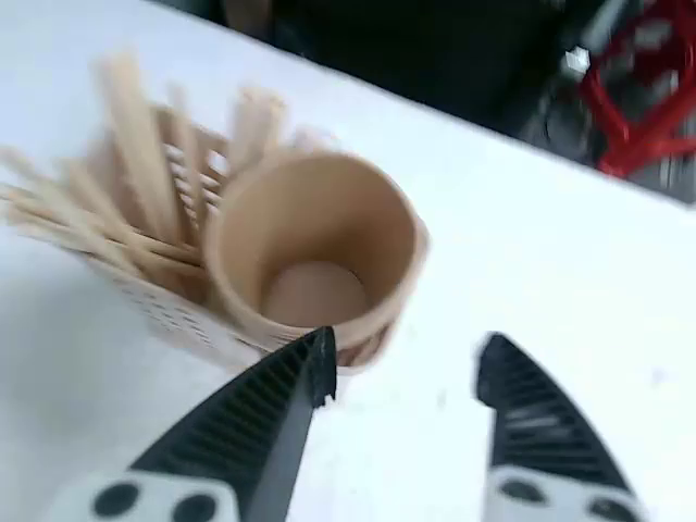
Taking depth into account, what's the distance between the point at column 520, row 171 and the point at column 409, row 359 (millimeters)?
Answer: Around 187 millimeters, point to point.
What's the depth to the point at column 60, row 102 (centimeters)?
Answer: I'd say 37.7 centimeters.
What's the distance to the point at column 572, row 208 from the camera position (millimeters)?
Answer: Depth: 402 millimeters.
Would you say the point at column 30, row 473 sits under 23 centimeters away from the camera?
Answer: no
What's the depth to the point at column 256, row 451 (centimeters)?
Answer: It's about 8.7 centimeters away.
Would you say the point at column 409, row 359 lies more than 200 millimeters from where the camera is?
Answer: yes
